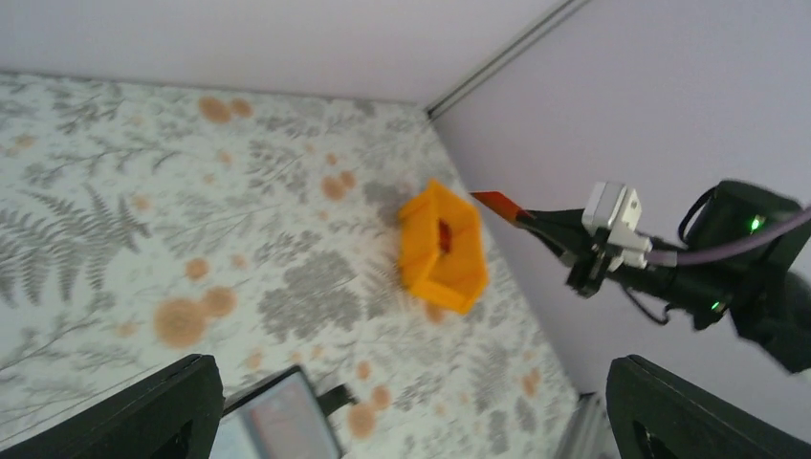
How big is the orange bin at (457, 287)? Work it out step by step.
True span ≈ 18.9 cm
Opposite edges: (442, 185), (442, 306)
Span in the image = 306 - 185 = 121 px
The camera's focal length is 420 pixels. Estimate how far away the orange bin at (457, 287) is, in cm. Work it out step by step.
Depth = focal length * true span / span in the image = 420 * 18.9 / 121 = 65.6 cm
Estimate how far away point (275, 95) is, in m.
0.59
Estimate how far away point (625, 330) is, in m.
0.84
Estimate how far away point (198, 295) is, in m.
0.39
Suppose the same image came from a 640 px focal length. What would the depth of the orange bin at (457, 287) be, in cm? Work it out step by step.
Depth = focal length * true span / span in the image = 640 * 18.9 / 121 = 100.0 cm
